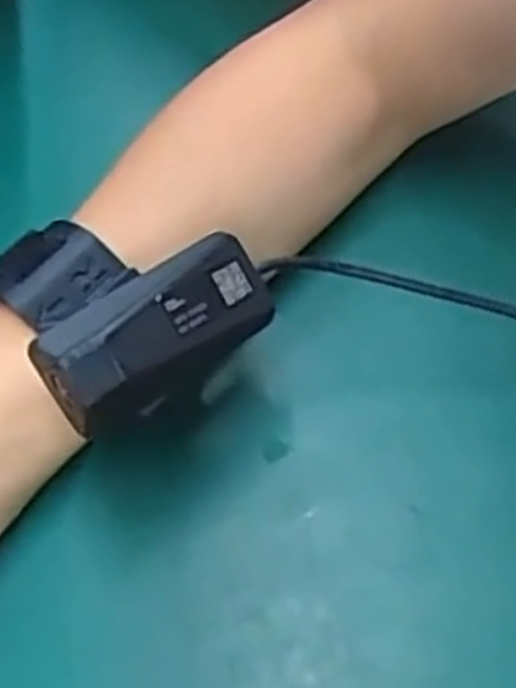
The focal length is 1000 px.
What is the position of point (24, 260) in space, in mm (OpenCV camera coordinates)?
(-72, -26, 317)

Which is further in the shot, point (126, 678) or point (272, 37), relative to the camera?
point (272, 37)

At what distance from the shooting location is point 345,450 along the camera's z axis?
34.2 cm

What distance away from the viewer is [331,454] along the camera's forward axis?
342 mm

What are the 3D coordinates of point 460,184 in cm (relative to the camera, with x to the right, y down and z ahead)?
(8.1, -6.4, 39.2)

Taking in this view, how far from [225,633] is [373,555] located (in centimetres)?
5.2

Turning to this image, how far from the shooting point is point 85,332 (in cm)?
28.1

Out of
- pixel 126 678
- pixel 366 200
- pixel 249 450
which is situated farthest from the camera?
pixel 366 200

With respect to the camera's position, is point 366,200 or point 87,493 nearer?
point 87,493

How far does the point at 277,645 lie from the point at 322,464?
6.0cm

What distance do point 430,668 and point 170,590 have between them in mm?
84

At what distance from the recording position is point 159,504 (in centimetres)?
33.4

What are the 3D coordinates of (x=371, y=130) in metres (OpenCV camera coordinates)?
(0.041, -0.077, 0.351)

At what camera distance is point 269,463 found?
341mm

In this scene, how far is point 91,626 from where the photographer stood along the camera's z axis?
0.314 metres

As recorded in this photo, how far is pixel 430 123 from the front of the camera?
1.209 ft

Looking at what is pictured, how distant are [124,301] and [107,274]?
3.3 centimetres

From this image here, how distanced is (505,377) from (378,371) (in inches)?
1.78

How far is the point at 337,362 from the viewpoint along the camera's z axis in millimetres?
355

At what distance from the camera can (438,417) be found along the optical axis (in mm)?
345

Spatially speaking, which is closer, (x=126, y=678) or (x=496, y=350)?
(x=126, y=678)

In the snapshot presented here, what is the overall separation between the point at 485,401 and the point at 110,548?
0.445 ft

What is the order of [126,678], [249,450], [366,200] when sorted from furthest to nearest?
[366,200]
[249,450]
[126,678]
